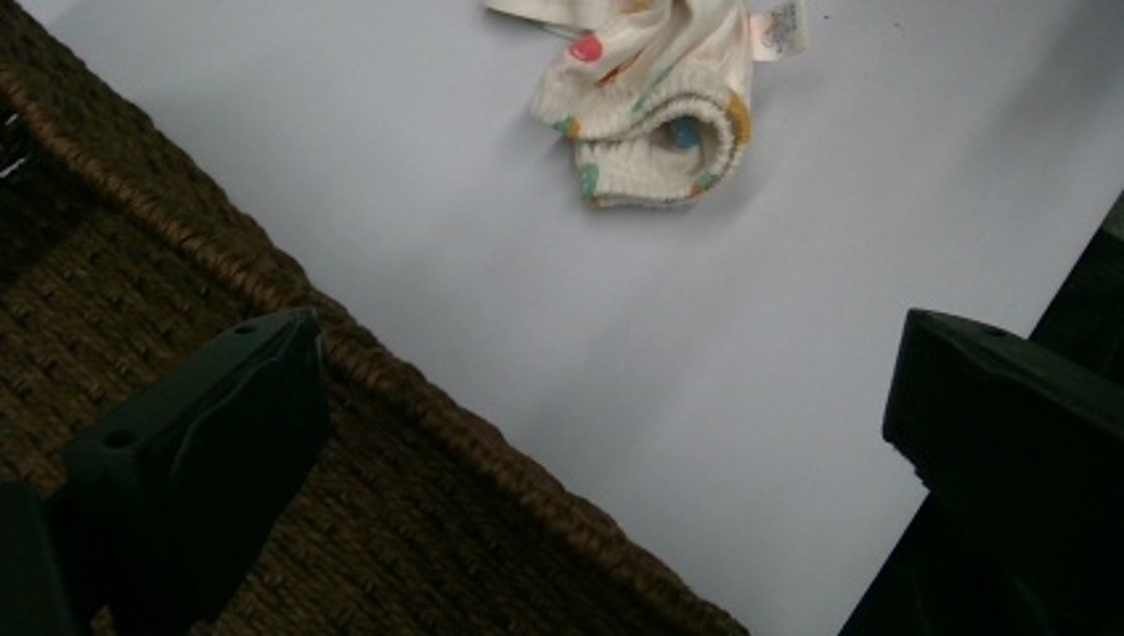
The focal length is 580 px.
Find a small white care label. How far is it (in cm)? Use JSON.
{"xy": [778, 33], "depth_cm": 23.7}
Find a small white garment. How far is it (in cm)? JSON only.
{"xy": [642, 94], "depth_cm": 23.8}
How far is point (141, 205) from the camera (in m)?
0.119
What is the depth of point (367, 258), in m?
0.240
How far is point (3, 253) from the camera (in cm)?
24.0
